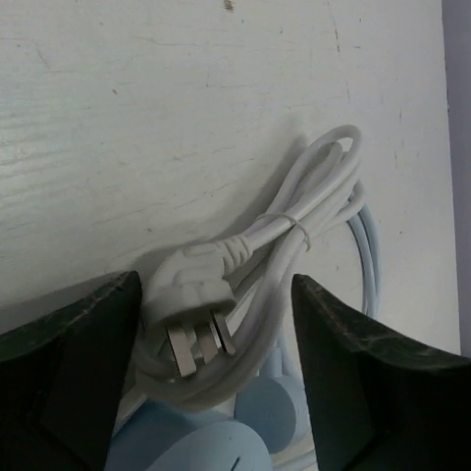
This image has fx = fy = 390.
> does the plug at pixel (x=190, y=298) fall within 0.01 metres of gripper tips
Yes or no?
No
